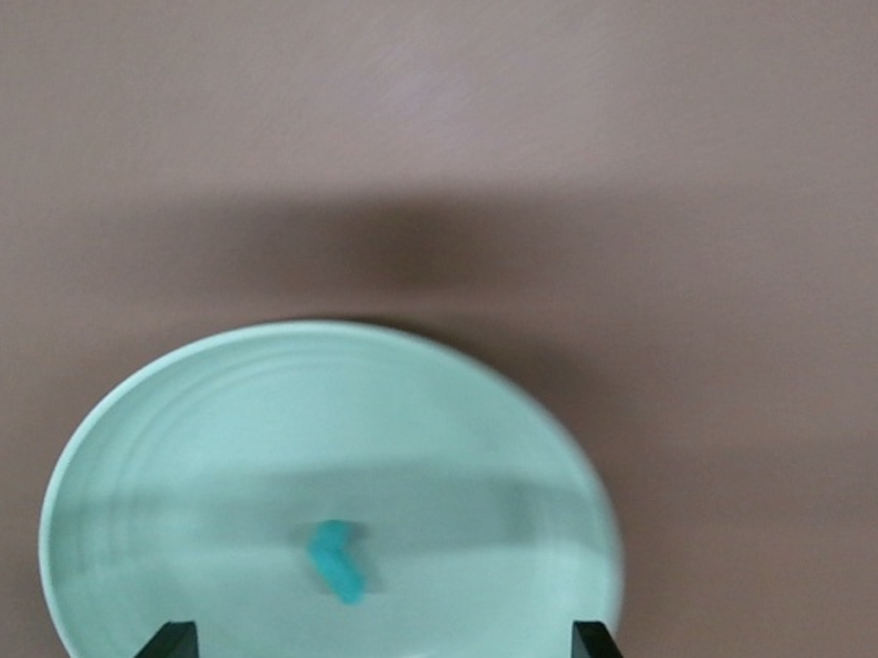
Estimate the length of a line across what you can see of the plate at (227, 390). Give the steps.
True size ≈ 19.3 cm
Opposite edges: (38, 550), (621, 550)
Size in pixels = 621 - 38 = 583 px
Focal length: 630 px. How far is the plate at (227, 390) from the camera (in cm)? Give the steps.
Depth = focal length × true size / size in pixels = 630 × 19.3 / 583 = 20.9 cm
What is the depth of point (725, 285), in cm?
20.7
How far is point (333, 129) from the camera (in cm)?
19.0
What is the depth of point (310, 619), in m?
0.24
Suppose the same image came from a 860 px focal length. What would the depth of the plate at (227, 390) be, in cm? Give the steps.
Depth = focal length × true size / size in pixels = 860 × 19.3 / 583 = 28.5 cm
